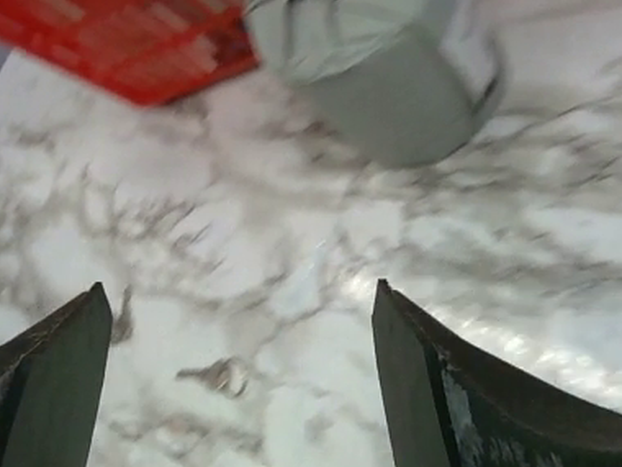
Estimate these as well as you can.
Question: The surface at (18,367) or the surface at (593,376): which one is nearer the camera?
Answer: The surface at (18,367).

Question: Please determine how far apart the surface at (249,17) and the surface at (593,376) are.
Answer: 0.233 meters.

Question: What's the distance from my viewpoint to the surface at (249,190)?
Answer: 0.436 meters.

